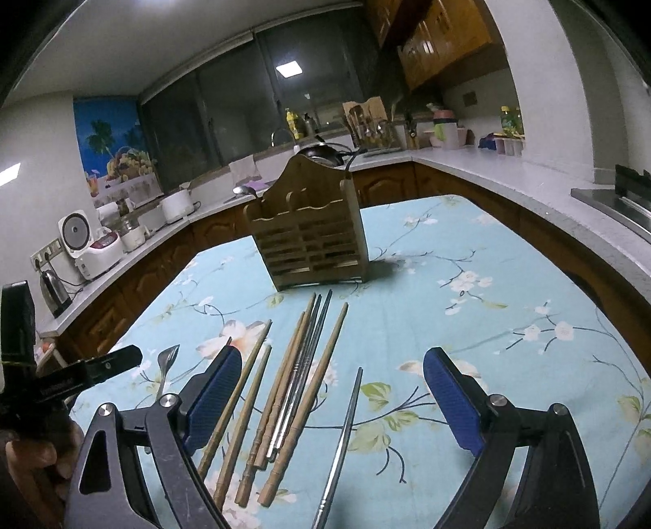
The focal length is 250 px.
Between the wooden utensil holder at pixel (309, 239) and the spot at pixel (473, 267), what's the distance? No need to be exact. Reply in plain English.
roughly 0.21 metres
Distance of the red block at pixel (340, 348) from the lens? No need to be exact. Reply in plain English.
I can't answer that: there isn't a red block in the photo.
In this image, is the spot at pixel (170, 185) over 4 metres away from the camera? Return a boolean.
False
In this image, which is closer: the spot at pixel (360, 135) or the spot at pixel (457, 134)? Reply in plain English.
The nearer one is the spot at pixel (457, 134).
